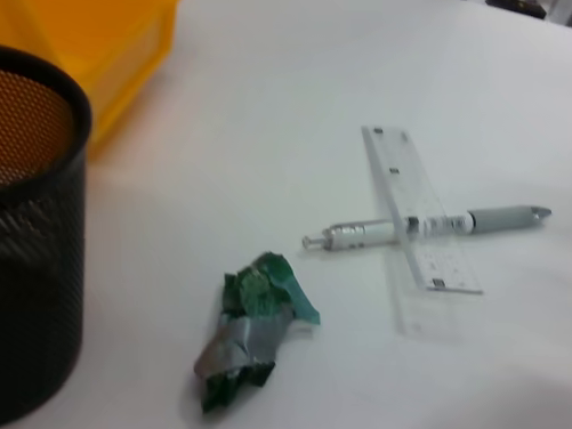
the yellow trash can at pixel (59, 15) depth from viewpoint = 0.407m.
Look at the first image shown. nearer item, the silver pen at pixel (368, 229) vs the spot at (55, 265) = The spot at (55, 265).
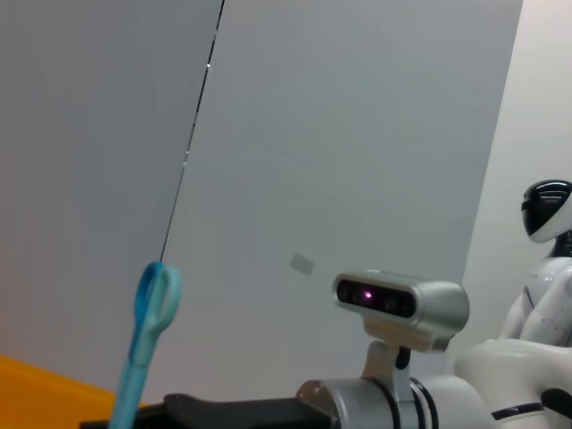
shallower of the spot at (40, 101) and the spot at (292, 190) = The spot at (40, 101).
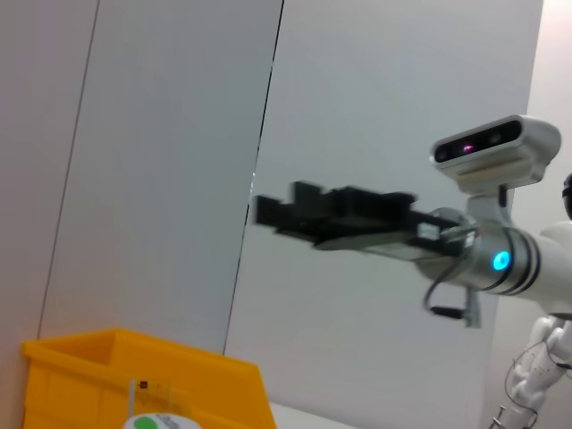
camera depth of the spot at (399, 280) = 0.819m.
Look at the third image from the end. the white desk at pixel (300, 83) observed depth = 0.467m.
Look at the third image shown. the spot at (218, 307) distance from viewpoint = 0.875m.
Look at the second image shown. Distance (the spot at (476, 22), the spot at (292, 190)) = 0.320m.
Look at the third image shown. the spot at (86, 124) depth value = 0.552m.
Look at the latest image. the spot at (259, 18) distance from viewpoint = 0.850m.
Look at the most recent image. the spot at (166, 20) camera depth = 0.642m.
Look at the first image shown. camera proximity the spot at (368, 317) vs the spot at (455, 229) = The spot at (368, 317).
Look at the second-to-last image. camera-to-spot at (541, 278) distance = 1.924m.
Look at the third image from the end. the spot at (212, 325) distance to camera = 0.288m.
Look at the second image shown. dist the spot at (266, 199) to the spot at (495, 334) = 1.897m.
